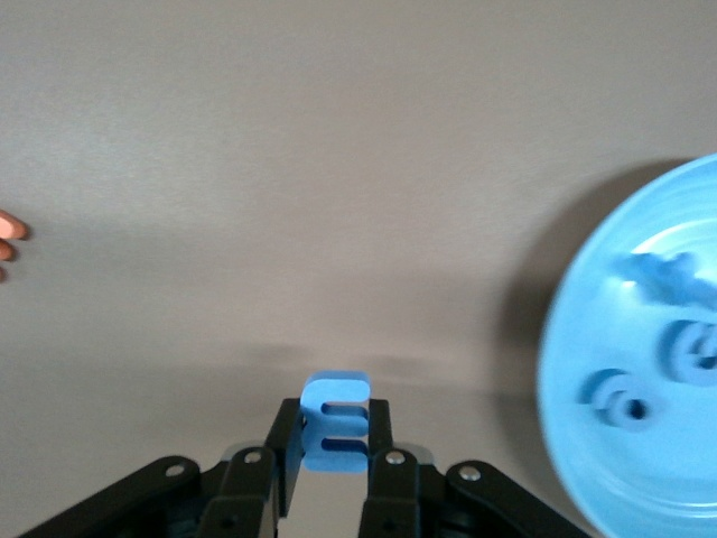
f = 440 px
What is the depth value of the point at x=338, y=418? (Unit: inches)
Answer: The camera is 5.9 inches from the point at x=338, y=418.
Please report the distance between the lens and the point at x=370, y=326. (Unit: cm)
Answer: About 20.8 centimeters from the camera.
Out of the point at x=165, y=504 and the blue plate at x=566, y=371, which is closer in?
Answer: The point at x=165, y=504, it seems.
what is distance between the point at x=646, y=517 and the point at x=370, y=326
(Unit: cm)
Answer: Around 16.5 centimeters.
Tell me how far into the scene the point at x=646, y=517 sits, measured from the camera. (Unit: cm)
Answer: 21.1 centimeters or so.
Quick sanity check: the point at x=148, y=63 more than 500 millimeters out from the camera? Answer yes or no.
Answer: no
